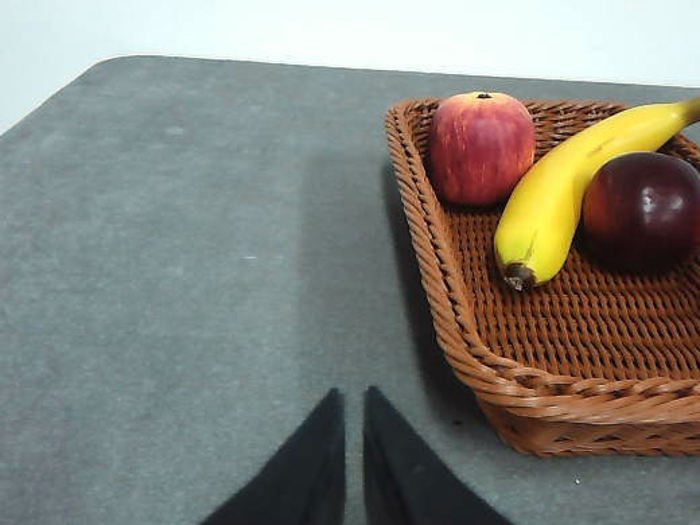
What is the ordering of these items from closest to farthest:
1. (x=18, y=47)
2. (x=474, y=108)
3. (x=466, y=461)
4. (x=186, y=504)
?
(x=186, y=504), (x=466, y=461), (x=474, y=108), (x=18, y=47)

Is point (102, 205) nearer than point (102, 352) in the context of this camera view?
No

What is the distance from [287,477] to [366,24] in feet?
2.163

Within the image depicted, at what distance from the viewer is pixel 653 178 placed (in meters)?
0.326

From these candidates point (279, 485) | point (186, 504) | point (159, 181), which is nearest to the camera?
point (279, 485)

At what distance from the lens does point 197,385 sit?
0.912 ft

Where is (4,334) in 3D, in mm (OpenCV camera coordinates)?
(-167, 35, 300)

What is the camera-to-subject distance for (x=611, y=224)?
0.335 m

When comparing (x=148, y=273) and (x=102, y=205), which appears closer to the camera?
(x=148, y=273)

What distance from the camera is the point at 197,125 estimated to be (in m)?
0.531

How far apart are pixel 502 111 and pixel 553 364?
16.5 centimetres

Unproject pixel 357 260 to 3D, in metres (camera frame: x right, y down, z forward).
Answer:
(0.004, -0.001, 0.369)

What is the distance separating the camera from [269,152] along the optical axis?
492mm

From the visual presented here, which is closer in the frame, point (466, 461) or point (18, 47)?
point (466, 461)

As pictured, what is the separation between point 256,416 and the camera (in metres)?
0.265

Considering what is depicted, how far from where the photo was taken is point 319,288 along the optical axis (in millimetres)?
343

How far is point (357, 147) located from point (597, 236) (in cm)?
22.8

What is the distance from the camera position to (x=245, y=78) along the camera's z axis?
2.134 ft

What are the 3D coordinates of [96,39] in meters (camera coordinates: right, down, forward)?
(-0.280, -0.246, 0.679)

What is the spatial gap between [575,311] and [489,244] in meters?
0.072

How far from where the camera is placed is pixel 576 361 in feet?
0.960

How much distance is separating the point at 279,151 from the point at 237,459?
0.988 ft

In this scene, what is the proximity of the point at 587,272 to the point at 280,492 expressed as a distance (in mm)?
309
